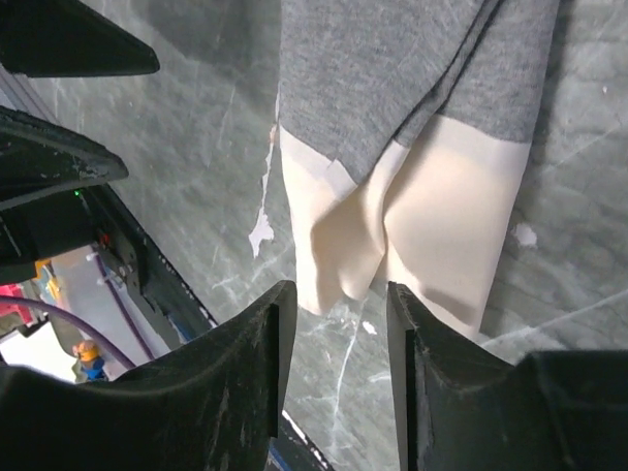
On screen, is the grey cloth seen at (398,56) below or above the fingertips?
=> above
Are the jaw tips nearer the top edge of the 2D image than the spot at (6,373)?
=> yes
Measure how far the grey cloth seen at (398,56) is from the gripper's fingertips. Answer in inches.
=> 3 inches
